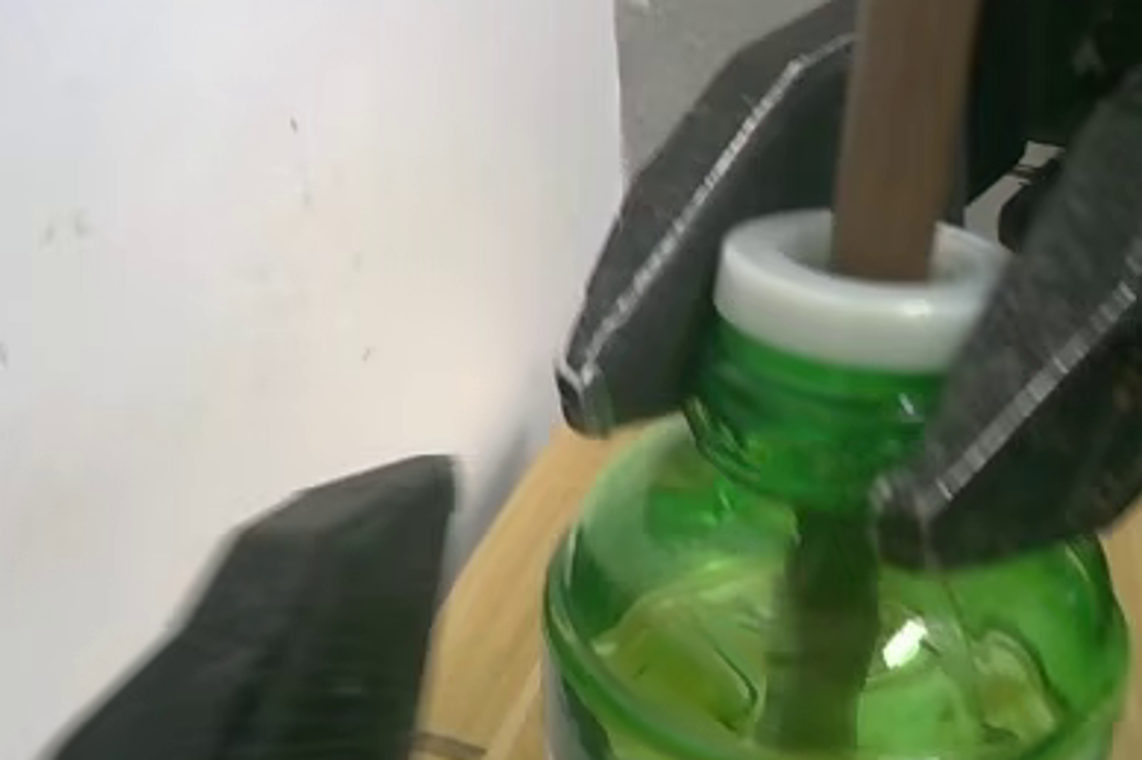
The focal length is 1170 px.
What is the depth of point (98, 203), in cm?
26.5
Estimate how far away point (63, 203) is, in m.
0.255
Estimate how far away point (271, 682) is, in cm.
6.6
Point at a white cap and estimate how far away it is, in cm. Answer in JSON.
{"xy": [779, 291], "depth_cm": 8.3}
